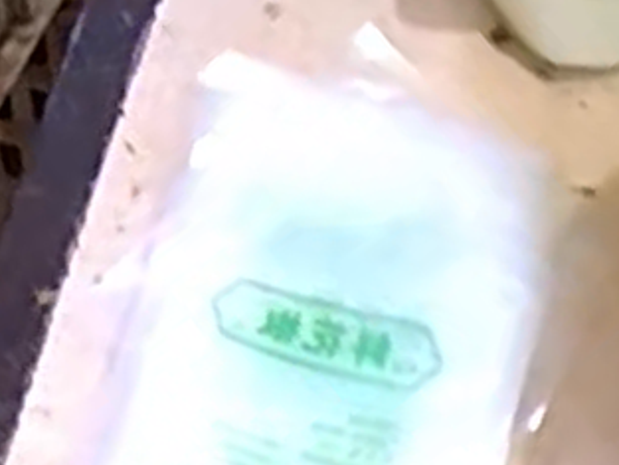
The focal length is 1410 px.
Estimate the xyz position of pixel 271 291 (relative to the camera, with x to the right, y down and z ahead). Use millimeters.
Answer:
(-11, 17, 409)

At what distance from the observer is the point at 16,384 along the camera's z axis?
0.40 m

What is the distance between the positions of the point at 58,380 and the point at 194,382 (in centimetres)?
4.0

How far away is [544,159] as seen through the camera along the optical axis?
0.45 m

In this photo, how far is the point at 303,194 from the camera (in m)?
0.42

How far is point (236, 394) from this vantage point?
1.293ft

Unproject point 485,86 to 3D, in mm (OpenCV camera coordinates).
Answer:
(55, -46, 461)

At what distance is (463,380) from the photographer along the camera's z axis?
0.39m

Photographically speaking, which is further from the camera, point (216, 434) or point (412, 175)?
point (412, 175)

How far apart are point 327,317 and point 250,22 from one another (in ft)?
0.39

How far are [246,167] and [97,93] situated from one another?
58 millimetres

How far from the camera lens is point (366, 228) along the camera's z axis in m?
0.42

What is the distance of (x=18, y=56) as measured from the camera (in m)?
0.59

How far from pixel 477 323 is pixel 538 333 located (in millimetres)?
17

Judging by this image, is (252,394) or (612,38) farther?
(612,38)

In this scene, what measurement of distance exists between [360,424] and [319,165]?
0.278ft

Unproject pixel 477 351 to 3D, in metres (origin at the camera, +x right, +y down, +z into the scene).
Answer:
(0.046, 0.033, 0.398)

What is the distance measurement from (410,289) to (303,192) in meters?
0.04

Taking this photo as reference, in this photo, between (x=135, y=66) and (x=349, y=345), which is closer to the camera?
(x=349, y=345)

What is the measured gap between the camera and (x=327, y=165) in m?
0.43

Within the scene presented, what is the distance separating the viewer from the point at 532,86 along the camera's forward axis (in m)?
0.46
